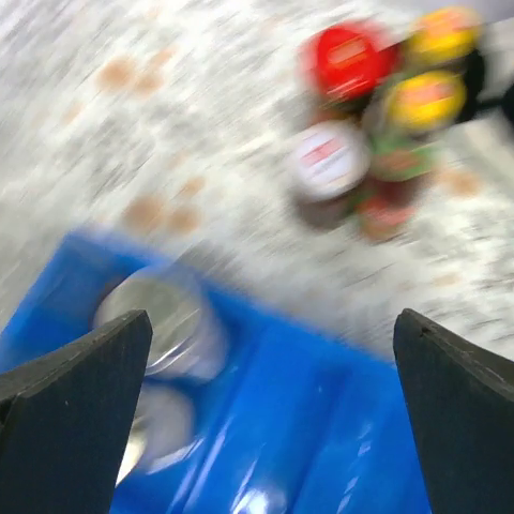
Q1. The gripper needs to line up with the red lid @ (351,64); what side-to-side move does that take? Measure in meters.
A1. 0.061 m right

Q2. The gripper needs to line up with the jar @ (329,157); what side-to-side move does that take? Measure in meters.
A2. 0.046 m right

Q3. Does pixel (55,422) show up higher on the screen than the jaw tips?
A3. no

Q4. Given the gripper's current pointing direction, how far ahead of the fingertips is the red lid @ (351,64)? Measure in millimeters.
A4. 257 mm

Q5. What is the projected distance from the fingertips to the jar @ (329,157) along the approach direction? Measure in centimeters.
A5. 22.1 cm

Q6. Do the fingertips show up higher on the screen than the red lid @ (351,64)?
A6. no

